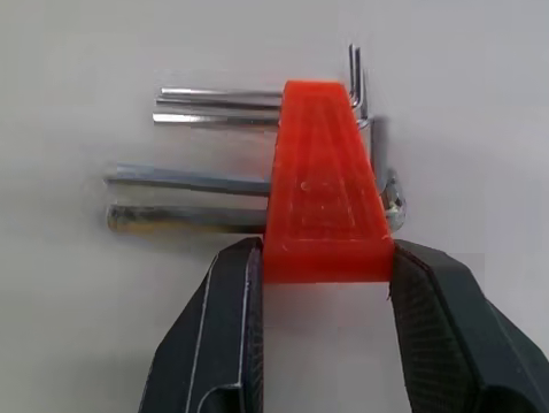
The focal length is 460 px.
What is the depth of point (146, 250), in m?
0.106
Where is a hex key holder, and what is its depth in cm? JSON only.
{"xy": [326, 182], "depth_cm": 9.8}
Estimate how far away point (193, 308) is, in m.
0.070
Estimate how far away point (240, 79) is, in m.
0.125
